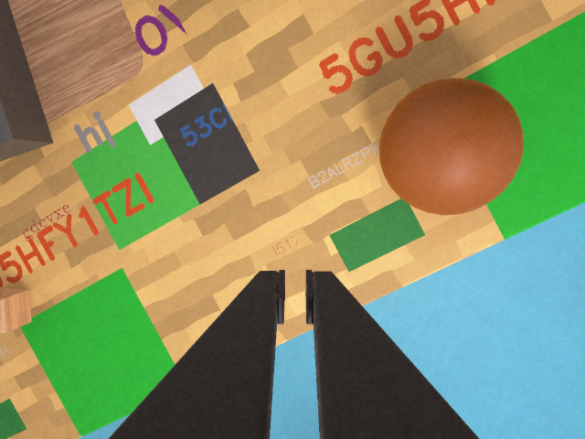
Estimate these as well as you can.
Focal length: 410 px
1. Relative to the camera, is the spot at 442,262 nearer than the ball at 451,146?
No.
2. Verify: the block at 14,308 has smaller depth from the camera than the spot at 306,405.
Yes.
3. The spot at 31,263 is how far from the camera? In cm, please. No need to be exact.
Looks like 32 centimetres.
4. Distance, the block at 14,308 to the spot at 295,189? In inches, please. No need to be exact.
It comes to 9 inches.
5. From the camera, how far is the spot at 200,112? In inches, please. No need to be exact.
11 inches from the camera.
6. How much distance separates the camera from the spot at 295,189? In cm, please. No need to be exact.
28 centimetres from the camera.
